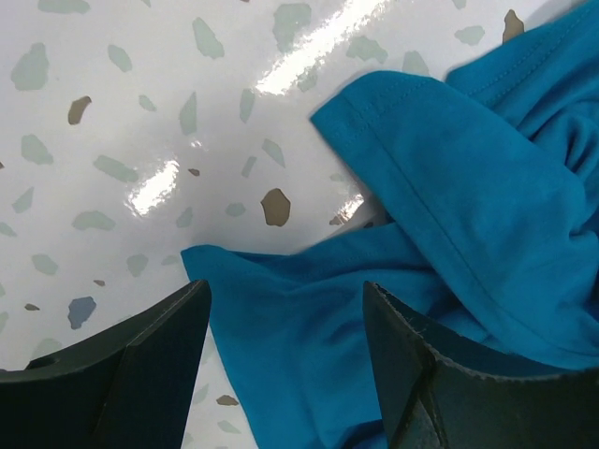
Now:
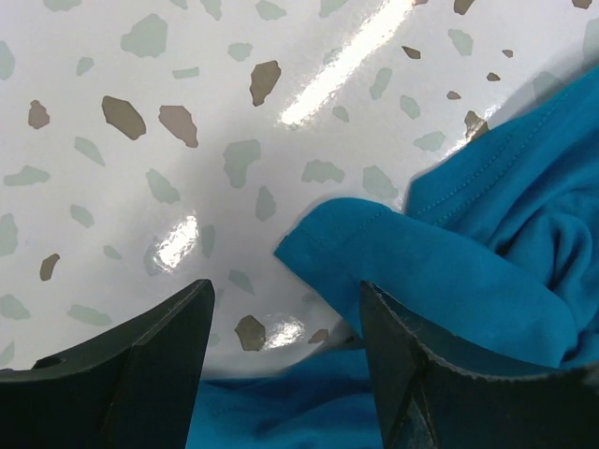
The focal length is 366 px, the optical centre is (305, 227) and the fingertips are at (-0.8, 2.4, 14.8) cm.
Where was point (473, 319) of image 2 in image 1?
[499, 184]
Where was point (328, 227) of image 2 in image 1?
[370, 95]
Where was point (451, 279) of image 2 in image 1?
[484, 150]
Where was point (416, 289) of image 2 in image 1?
[450, 153]
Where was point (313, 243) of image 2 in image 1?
[351, 112]
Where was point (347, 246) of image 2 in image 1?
[386, 116]
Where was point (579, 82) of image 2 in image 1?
out of view
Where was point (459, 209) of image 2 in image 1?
[489, 101]
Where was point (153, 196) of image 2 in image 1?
[198, 49]
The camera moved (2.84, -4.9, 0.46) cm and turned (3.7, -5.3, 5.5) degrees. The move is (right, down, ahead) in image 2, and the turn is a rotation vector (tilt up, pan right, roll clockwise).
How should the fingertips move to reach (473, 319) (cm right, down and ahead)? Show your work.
Same point in image 1: (499, 184)
Lens distortion: small
Corrected for the turn = (499, 184) rotated by (-3.7, 5.3, -5.5) degrees = (539, 185)
Parallax in y = 185 - 319 = -134 px
Pixels from centre = 185 - 227 = -42 px
Depth = (focal length * move down - pixels from centre * move ahead) / parallax = (366 * (-4.9) - (-42) * 0.46) / (-134) = (-1793.4 - (-19.32)) / (-134) = -1774.08 / (-134) = 13.2 cm
Right of the camera = (x - centre x) * depth / focal length = (473 - 305) * 13.2 / 366 = 6.1 cm
Down from the camera = (y - centre y) * depth / focal length = (319 - 227) * 13.2 / 366 = 3.3 cm
Offset = (right, down, depth) - fingertips = (6.1, 3.3, 13.2) - (-0.8, 2.4, 14.8) = (6.9, 0.9, -1.6) cm
If I closed now, would that point be between the fingertips? no
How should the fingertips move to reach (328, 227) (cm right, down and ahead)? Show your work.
Same point in image 1: (370, 95)
Lens distortion: small
Corrected for the turn = (370, 95) rotated by (-3.7, 5.3, -5.5) degrees = (392, 112)
Parallax in y = 112 - 227 = -115 px
Pixels from centre = 112 - 227 = -115 px
Depth = (focal length * move down - pixels from centre * move ahead) / parallax = (366 * (-4.9) - (-115) * 0.46) / (-115) = (-1793.4 - (-52.9)) / (-115) = -1740.5 / (-115) = 15.1 cm
Right of the camera = (x - centre x) * depth / focal length = (328 - 305) * 15.1 / 366 = 0.9 cm
Down from the camera = (y - centre y) * depth / focal length = (227 - 227) * 15.1 / 366 = 0.0 cm
Offset = (right, down, depth) - fingertips = (0.9, 0.0, 15.1) - (-0.8, 2.4, 14.8) = (1.7, -2.4, 0.3) cm
If I closed now, would that point be between the fingertips? no
